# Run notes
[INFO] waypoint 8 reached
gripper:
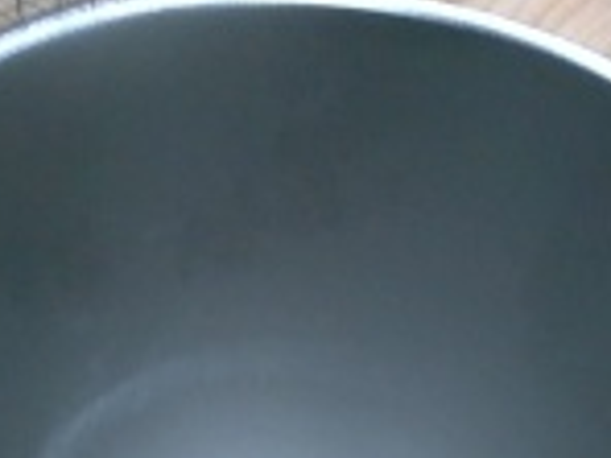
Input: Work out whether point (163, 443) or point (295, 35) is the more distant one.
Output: Point (163, 443).
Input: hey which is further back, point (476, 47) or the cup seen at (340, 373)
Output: The cup seen at (340, 373).
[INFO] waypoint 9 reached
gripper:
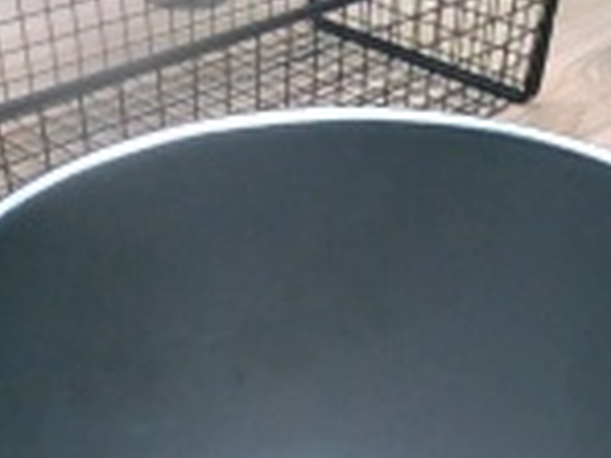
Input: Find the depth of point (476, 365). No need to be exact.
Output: 11 centimeters.
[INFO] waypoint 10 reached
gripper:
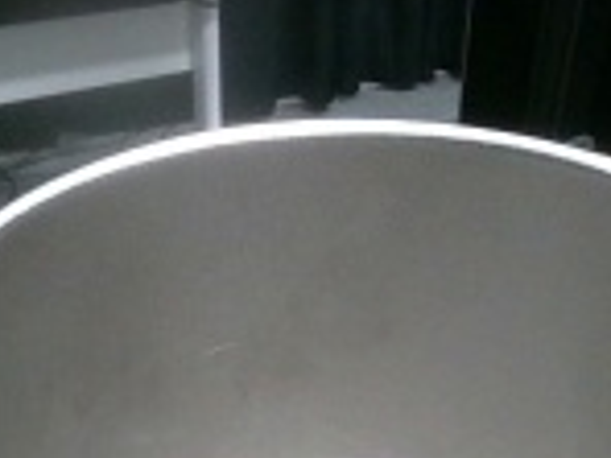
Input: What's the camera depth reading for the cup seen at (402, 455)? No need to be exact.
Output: 12 centimeters.
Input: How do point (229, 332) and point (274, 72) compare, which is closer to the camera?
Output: Point (229, 332).
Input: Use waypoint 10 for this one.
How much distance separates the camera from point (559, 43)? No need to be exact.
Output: 150 centimeters.
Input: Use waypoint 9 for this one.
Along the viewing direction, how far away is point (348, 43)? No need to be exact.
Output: 49 centimeters.
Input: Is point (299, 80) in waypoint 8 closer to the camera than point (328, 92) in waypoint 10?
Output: Yep.
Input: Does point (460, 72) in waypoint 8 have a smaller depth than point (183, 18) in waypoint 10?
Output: Yep.
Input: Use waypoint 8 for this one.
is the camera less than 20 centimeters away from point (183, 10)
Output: Yep.
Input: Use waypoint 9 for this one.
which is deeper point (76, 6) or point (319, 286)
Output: Point (76, 6).
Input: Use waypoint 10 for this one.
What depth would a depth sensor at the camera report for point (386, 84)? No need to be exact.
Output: 262 centimeters.
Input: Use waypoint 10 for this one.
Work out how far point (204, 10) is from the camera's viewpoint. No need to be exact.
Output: 188 centimeters.
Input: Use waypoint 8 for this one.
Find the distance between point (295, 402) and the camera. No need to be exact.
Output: 14 centimeters.
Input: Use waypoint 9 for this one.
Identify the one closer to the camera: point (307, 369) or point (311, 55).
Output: Point (307, 369).
